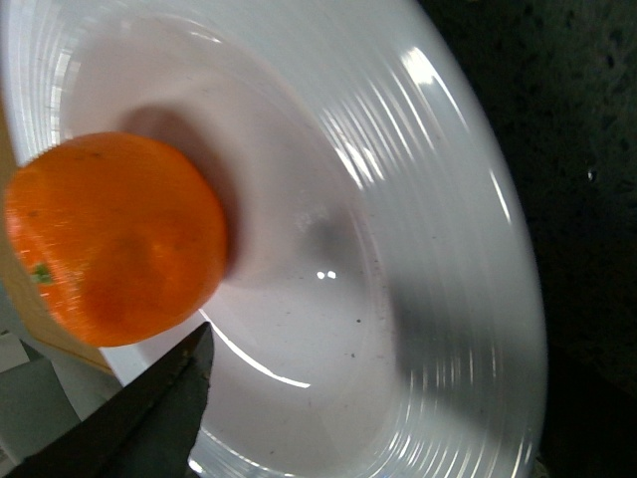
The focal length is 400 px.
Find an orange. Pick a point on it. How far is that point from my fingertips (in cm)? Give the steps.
Where the fingertips would meet: pixel (349, 332), depth ≈ 10.0 cm
Orange: pixel (115, 223), depth ≈ 10.8 cm
Forward = object depth - fingertip depth = 10.8 - 10.0 = 0.8 cm
Right of the fingertips ≈ -6.4 cm
Down from the fingertips ≈ -2.8 cm
Straight-line distance = √(forward² + right² + down²) = √(0.8² + (-6.4)² + (-2.8)²) = 7.0 cm
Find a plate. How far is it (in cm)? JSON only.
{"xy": [374, 311], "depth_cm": 11.5}
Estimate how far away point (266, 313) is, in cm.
15.1
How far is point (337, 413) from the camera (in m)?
0.138
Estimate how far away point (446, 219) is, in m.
0.070
